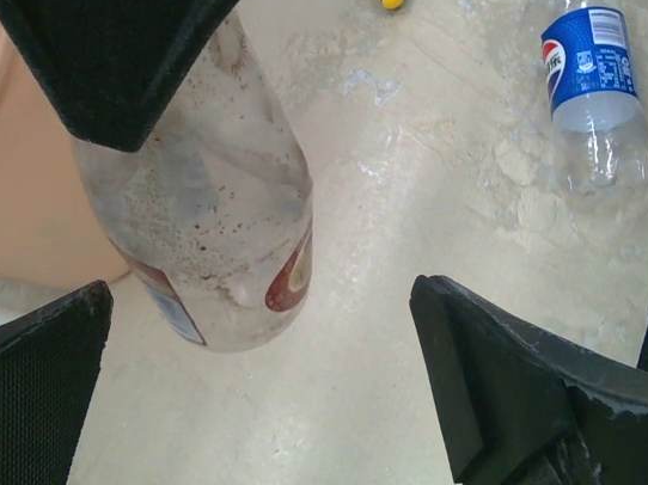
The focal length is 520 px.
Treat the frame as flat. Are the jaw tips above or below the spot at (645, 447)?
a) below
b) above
b
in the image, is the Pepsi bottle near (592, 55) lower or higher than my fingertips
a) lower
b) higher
b
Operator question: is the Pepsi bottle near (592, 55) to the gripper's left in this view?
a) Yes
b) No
b
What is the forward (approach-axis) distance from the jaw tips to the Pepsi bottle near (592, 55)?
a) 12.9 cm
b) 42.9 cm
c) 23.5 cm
c
